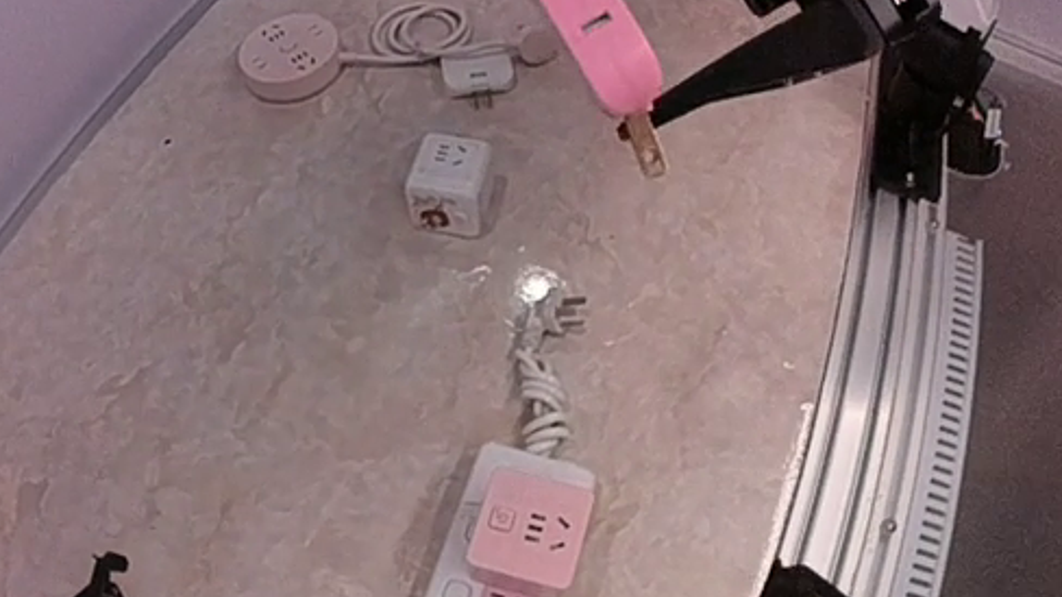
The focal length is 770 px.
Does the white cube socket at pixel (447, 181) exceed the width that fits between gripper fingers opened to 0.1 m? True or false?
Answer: false
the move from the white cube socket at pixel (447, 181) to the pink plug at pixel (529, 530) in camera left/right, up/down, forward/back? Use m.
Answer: right 0.043 / down 0.202 / back 0.182
